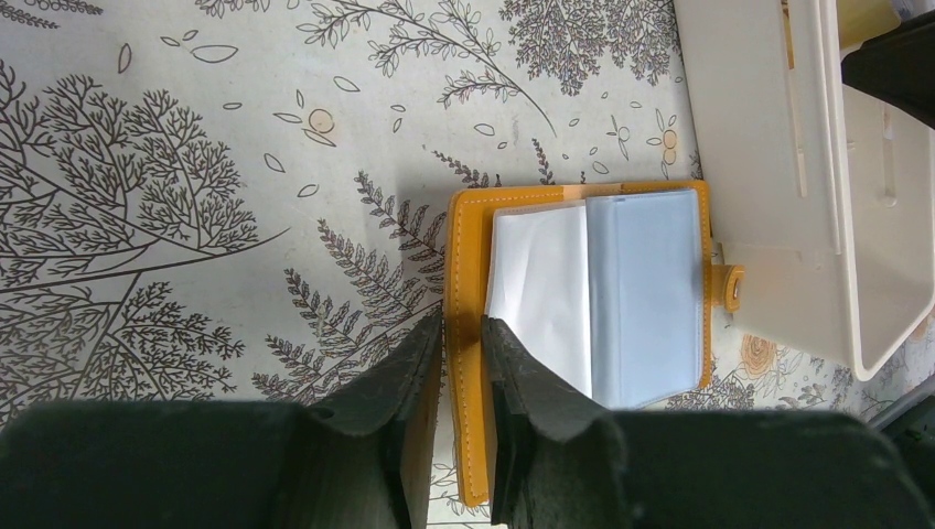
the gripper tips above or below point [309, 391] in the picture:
Above
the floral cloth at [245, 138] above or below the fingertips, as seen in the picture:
Above
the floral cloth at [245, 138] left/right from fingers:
Left by 6.1 centimeters
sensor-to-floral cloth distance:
13.3 centimeters
